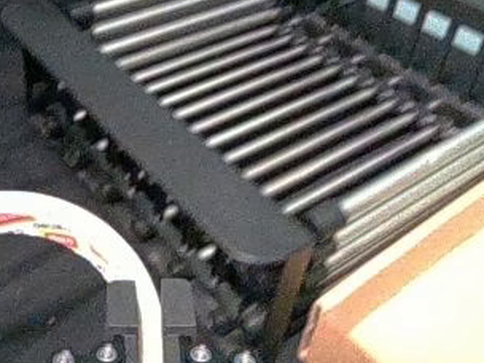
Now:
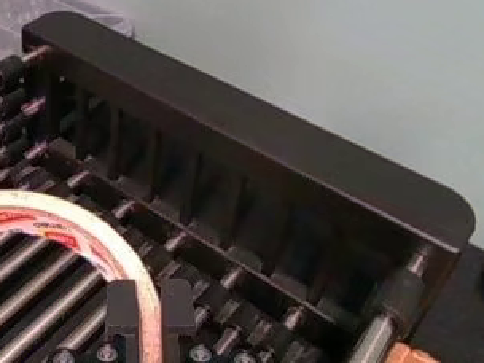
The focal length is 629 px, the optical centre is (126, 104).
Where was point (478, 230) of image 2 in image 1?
out of view
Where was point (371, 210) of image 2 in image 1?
out of view
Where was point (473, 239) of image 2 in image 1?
out of view
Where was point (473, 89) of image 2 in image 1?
out of view
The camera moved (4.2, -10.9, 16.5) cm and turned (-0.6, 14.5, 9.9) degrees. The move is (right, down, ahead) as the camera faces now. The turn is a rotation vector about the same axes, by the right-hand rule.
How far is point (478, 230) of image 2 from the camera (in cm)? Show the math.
Same point in image 1: out of view, so can't triangulate
Depth by eye ≈ 32.2 cm
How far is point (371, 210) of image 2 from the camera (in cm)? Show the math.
Same point in image 1: out of view, so can't triangulate
Depth by eye ≈ 22.6 cm
